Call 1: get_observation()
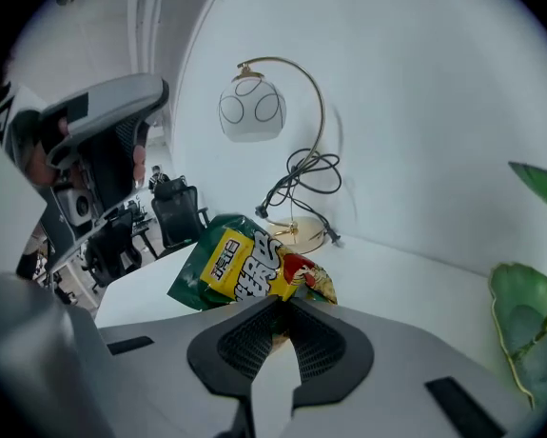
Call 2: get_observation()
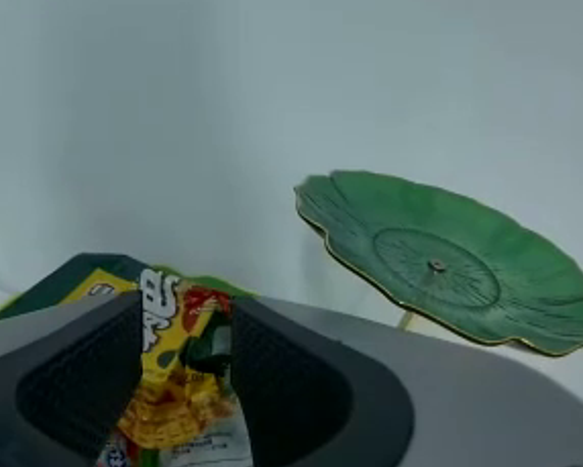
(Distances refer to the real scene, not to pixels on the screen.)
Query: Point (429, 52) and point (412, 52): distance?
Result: 1.5 centimeters
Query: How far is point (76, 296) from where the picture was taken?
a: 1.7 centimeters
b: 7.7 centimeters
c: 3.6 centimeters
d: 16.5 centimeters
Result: d
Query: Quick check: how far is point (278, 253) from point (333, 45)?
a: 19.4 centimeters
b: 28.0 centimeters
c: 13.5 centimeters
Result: a
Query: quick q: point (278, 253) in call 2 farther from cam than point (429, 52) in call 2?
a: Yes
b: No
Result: a
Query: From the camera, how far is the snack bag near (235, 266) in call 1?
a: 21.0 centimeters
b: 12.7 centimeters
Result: b
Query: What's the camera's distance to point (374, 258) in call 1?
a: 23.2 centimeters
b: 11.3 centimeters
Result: a
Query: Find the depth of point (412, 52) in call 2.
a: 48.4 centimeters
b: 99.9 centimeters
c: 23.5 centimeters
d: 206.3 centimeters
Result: c
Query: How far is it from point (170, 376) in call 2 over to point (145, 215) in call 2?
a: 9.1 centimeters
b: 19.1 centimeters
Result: b
